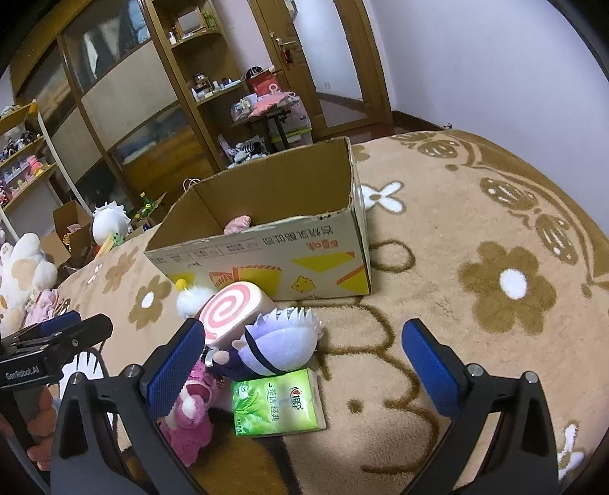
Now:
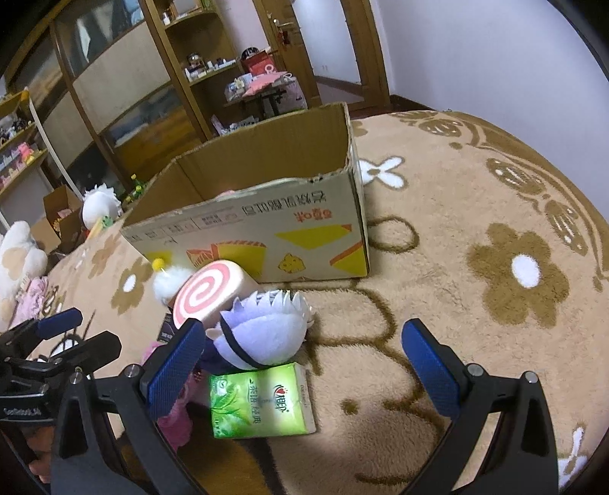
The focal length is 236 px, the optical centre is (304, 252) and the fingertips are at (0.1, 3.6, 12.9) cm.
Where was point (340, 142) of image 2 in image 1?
[344, 180]
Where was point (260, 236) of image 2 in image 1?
[277, 261]
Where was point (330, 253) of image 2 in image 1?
[337, 275]
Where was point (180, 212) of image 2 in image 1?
[206, 240]
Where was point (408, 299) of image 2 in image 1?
[404, 313]
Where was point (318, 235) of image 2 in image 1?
[326, 260]
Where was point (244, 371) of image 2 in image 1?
[264, 376]
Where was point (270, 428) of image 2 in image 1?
[287, 424]
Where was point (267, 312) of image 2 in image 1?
[285, 326]
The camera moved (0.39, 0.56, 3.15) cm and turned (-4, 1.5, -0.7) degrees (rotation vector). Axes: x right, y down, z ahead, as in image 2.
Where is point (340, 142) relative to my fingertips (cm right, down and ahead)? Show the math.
In image 1: (344, 180)
Lens distortion: too large to triangulate
Depth by eye ≈ 24.6 cm
Right of the camera ≈ 4.2 cm
Down from the camera ≈ -12.5 cm
Offset = (right, down, depth) − fingertips = (4.2, -12.5, 24.6) − (0.1, 3.6, 12.9) = (4.1, -16.1, 11.7) cm
Between the fingers? no
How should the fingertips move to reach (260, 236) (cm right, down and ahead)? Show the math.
In image 1: (277, 261)
Lens distortion: small
With the camera's turn undone = (277, 261) rotated by (4, -1.5, 0.7) degrees = (271, 244)
Shift in x = 271 − 260 = 11 px
Pixels from centre = 271 − 304 = -33 px
Depth = (focal length × move right − pixels from centre × move ahead) ÷ shift = (236 × 0.39 − (-33) × 3.15) ÷ 11 = (92.04 − (-103.95)) ÷ 11 = 195.99 ÷ 11 = 17.8 cm
Right of the camera = (x − centre x) × depth ÷ focal length = (260 − 304) × 17.8 ÷ 236 = -3.3 cm
Down from the camera = (y − centre y) × depth ÷ focal length = (236 − 252) × 17.8 ÷ 236 = -1.2 cm
Offset = (right, down, depth) − fingertips = (-3.3, -1.2, 17.8) − (0.1, 3.6, 12.9) = (-3.4, -4.8, 4.9) cm
Between the fingers? no
